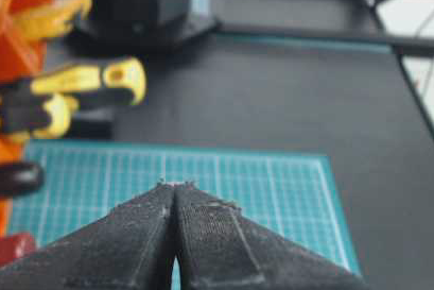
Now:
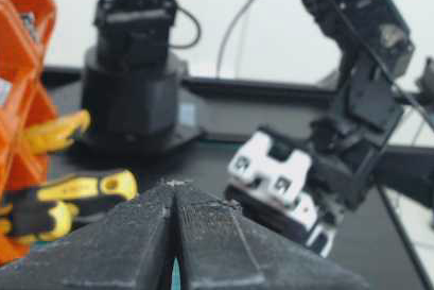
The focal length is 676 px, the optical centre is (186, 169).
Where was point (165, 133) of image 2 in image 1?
[176, 23]
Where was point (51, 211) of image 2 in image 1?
[46, 106]
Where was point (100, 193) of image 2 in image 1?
[102, 86]
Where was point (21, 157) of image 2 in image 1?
[12, 43]
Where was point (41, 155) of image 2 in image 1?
[37, 43]
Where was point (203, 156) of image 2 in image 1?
[218, 49]
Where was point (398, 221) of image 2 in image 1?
[429, 121]
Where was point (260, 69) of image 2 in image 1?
out of view
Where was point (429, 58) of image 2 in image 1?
out of view
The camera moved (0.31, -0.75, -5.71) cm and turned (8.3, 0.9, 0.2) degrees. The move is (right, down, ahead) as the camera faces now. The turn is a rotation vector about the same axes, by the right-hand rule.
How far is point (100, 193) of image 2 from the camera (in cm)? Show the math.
Match in image 1: (102, 86)
Lens distortion: small
Corrected for the turn = (102, 86) rotated by (-8.3, -0.9, -0.2) degrees = (92, 185)
Parallax in x = 92 − 100 = -8 px, too small to triangulate
Depth by eye ≈ 44.0 cm
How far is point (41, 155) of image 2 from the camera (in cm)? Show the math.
Match in image 1: (37, 43)
Lens distortion: small
Corrected for the turn = (37, 43) rotated by (-8.3, -0.9, -0.2) degrees = (28, 143)
Parallax in x = 28 − 41 = -13 px
Pixels from centre = 28 − 186 = -158 px
Depth = (focal length × move right − pixels from centre × move ahead) / parallax = (676 × 0.31 − (-158) × (-5.71)) / (-13) = (209.56 − 902.18) / (-13) = -692.62 / (-13) = 53.3 cm
